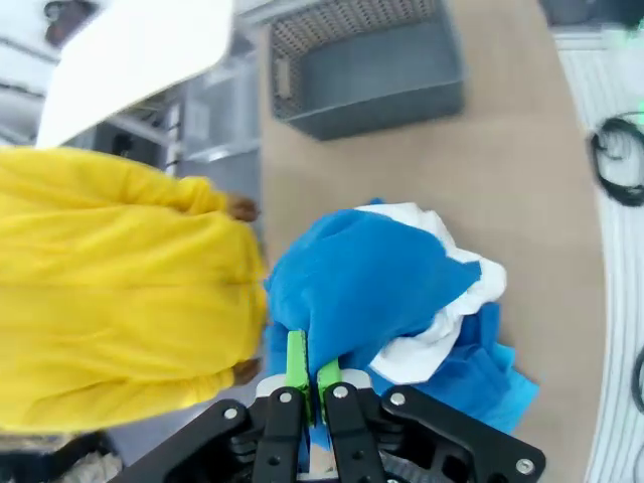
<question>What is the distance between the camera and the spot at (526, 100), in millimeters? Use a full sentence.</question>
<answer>Relative to the camera, the spot at (526, 100) sits at a depth of 501 mm.</answer>
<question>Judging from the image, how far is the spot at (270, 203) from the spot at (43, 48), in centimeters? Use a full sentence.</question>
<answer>The direct distance between the spot at (270, 203) and the spot at (43, 48) works out to 237.6 cm.</answer>
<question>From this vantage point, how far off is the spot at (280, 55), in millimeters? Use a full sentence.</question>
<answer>The distance between the lens and the spot at (280, 55) is 593 mm.</answer>
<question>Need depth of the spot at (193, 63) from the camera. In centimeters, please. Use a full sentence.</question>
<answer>The depth of the spot at (193, 63) is 81.5 cm.</answer>
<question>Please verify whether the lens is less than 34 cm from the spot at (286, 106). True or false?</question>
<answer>false</answer>
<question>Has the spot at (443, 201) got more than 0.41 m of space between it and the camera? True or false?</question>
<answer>true</answer>
